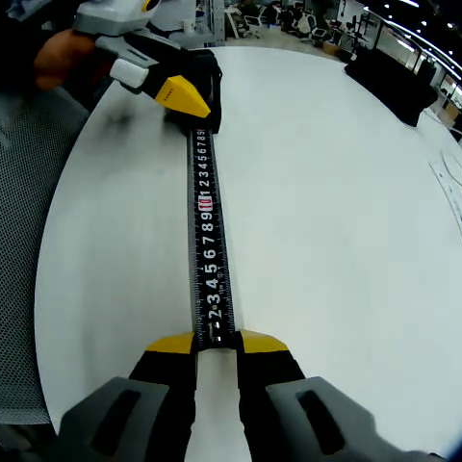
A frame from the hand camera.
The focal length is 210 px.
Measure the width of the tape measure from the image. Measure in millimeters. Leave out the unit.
24

